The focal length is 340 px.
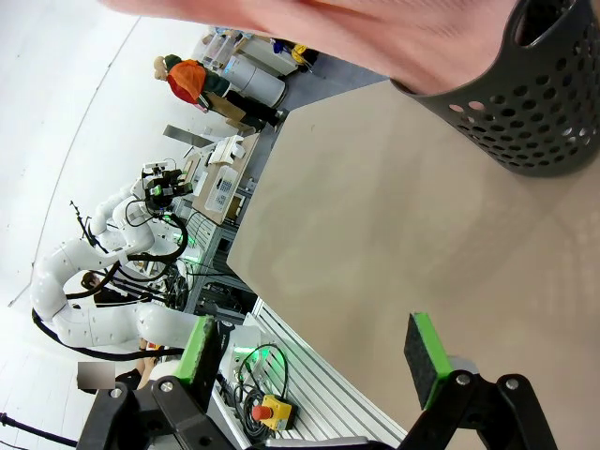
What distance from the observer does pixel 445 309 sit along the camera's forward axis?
0.411 metres

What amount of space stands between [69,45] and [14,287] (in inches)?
102.86

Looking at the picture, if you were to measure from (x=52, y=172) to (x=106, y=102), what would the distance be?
2.975ft

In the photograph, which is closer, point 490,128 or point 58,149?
point 490,128

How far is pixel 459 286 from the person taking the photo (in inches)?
15.99

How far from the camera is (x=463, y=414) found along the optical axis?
0.081 m

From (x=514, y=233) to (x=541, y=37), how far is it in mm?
258

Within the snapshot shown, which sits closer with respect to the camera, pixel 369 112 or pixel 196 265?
pixel 369 112

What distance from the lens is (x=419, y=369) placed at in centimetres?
11.6

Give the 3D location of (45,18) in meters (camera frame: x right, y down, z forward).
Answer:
(-2.753, -2.293, 2.340)

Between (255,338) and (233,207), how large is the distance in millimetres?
1270

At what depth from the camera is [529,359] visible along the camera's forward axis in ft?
0.953

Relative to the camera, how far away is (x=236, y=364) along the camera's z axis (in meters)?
1.076

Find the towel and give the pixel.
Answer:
(309,22)

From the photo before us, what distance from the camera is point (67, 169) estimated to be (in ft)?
9.249

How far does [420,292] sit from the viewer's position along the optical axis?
45.8 cm

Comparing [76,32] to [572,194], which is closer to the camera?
[572,194]

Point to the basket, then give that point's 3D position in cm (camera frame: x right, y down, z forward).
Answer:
(525,104), at (18.7, -10.6, 22.6)

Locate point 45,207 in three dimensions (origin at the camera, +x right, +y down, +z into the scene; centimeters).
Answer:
(-259.0, -24.0, 274.7)
